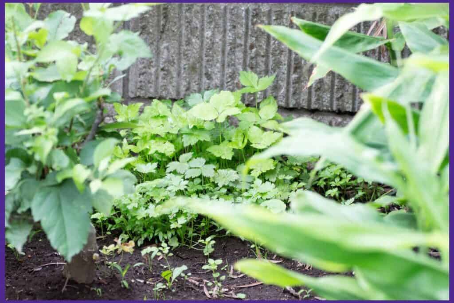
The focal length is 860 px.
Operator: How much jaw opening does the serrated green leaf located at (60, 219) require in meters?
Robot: 0.10 metres, roughly.
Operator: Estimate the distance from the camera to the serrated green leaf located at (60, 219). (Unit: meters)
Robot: 1.45 metres or so.
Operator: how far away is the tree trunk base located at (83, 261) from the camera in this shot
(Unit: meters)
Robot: 1.66 metres, roughly.
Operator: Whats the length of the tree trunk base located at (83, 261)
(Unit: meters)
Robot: around 0.11 metres
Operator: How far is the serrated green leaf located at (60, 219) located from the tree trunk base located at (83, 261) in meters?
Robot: Roughly 0.23 metres.
